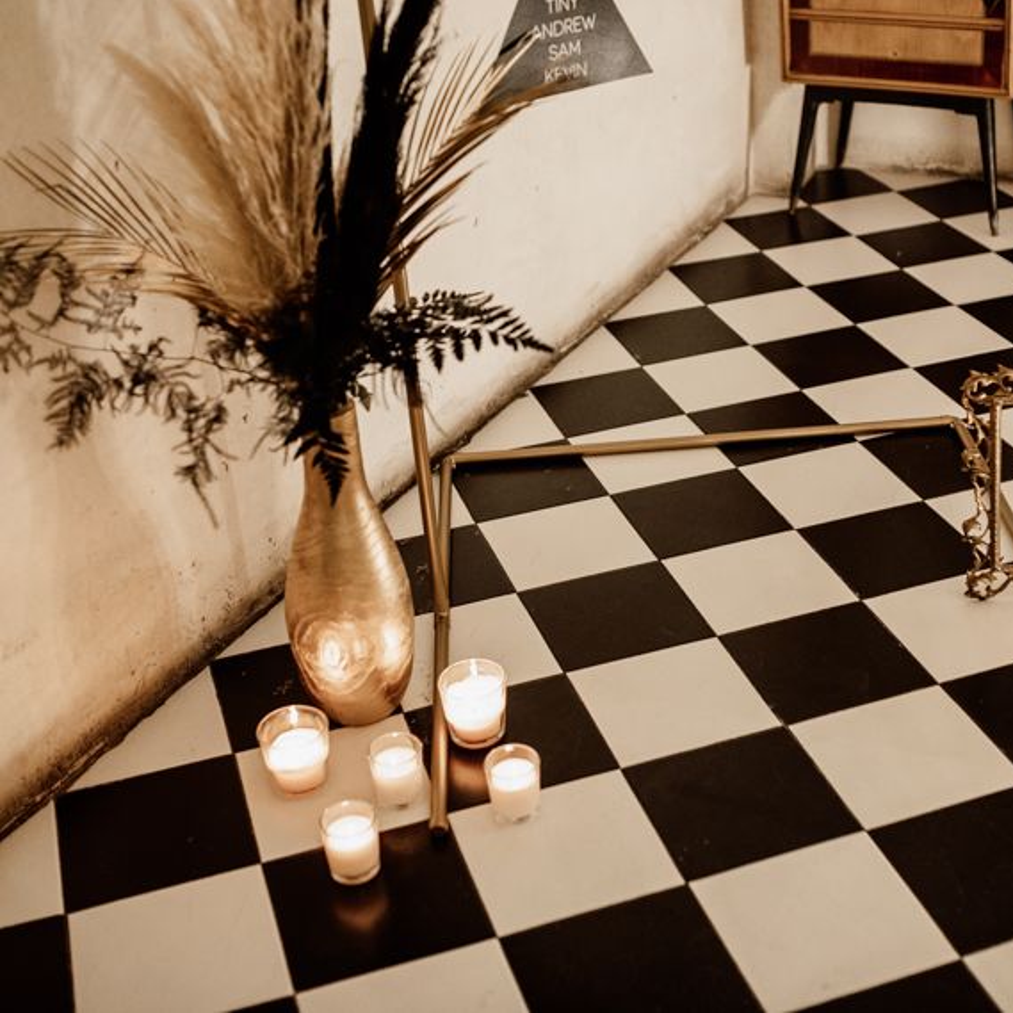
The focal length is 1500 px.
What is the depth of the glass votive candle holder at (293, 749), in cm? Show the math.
Edge pixels: (293, 704), (293, 795)
Real size: about 13.8 cm
Apparent size = 795 - 704 = 91 px
Depth = focal length * real size / apparent size = 1500 * 13.8 / 91 = 227.5 cm
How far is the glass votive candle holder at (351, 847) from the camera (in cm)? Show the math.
Edge pixels: (350, 799), (350, 885)
Real size: about 12.0 cm
Apparent size = 885 - 799 = 86 px
Depth = focal length * real size / apparent size = 1500 * 12.0 / 86 = 209.3 cm
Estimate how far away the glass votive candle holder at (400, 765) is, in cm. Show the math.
Edge pixels: (397, 730), (397, 809)
Real size: about 11.7 cm
Apparent size = 809 - 730 = 79 px
Depth = focal length * real size / apparent size = 1500 * 11.7 / 79 = 222.2 cm
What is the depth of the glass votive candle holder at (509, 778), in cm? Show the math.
Edge pixels: (512, 743), (512, 823)
Real size: about 11.7 cm
Apparent size = 823 - 743 = 80 px
Depth = focal length * real size / apparent size = 1500 * 11.7 / 80 = 219.4 cm
